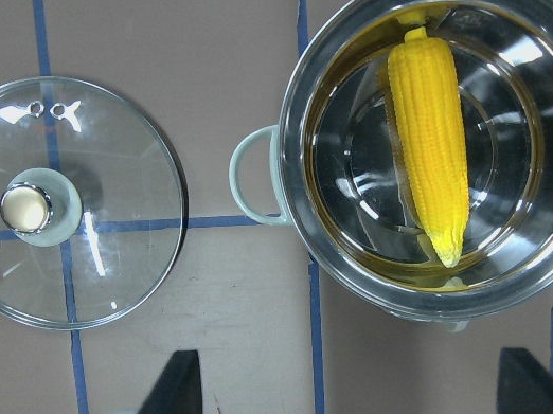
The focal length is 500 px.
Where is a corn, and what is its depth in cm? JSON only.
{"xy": [423, 75], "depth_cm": 36.9}
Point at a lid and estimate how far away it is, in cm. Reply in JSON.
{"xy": [76, 194], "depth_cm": 43.8}
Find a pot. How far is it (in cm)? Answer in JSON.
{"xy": [538, 83], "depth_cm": 37.4}
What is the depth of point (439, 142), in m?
0.37
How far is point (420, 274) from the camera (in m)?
0.41
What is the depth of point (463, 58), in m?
0.40
